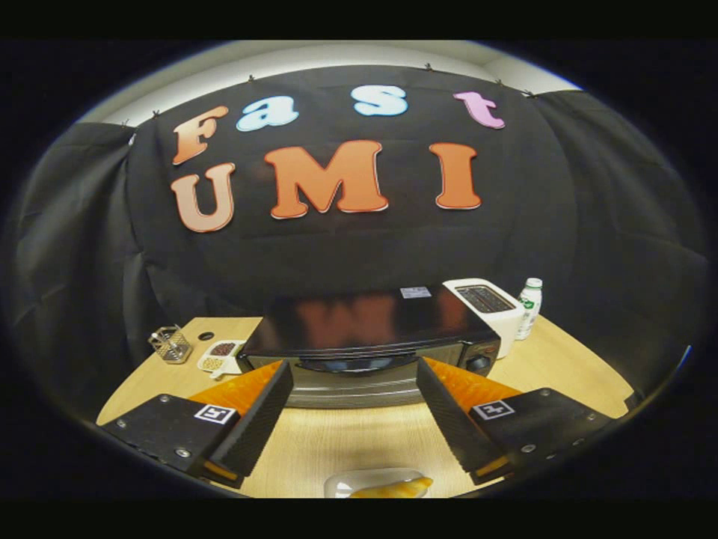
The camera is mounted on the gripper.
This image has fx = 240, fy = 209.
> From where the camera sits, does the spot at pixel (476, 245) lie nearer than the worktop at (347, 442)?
No.
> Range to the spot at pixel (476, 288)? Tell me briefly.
That's 0.566 meters.
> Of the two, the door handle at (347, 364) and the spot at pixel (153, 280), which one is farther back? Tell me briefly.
I think the spot at pixel (153, 280).
